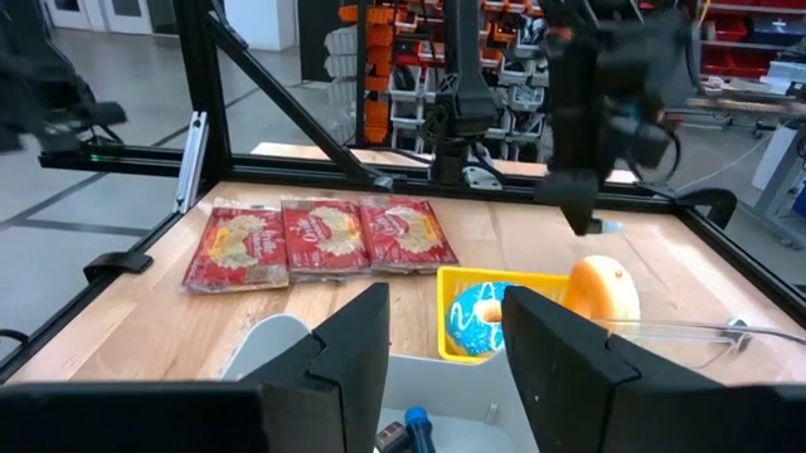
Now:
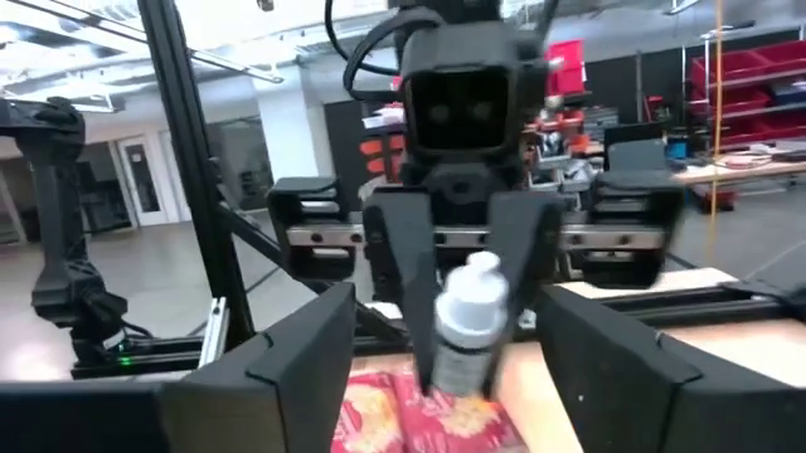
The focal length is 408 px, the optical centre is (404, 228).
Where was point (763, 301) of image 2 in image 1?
[660, 199]
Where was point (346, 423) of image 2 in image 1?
[318, 231]
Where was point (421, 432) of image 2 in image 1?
[381, 244]
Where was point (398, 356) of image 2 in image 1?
[362, 193]
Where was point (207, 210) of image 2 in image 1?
[194, 18]
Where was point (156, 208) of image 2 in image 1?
[74, 7]
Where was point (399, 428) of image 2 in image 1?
[362, 241]
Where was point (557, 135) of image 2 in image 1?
[541, 22]
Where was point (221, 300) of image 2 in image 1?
[201, 114]
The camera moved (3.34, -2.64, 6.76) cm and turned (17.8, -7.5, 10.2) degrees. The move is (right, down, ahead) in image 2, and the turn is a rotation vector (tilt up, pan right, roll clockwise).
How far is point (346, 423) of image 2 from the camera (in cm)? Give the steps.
Match in image 1: (318, 231)
Lens distortion: small
With the camera's turn undone = (318, 231) rotated by (-17.8, 7.5, -10.2) degrees = (383, 372)
Parallax in y = 372 - 423 = -51 px
Pixels from centre = 372 - 228 = 144 px
Depth = (focal length × move down - pixels from centre × move ahead) / parallax = (408 × (-2.64) - 144 × 6.76) / (-51) = (-1077.12 - 973.44) / (-51) = -2050.56 / (-51) = 40.2 cm
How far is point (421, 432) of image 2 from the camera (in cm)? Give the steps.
Match in image 1: (381, 244)
Lens distortion: small
With the camera's turn undone = (381, 244) rotated by (-17.8, 7.5, -10.2) degrees = (450, 376)
Parallax in y = 376 - 432 = -56 px
Pixels from centre = 376 - 228 = 148 px
Depth = (focal length × move down - pixels from centre × move ahead) / parallax = (408 × (-2.64) - 148 × 6.76) / (-56) = (-1077.12 - 1000.48) / (-56) = -2077.6 / (-56) = 37.1 cm
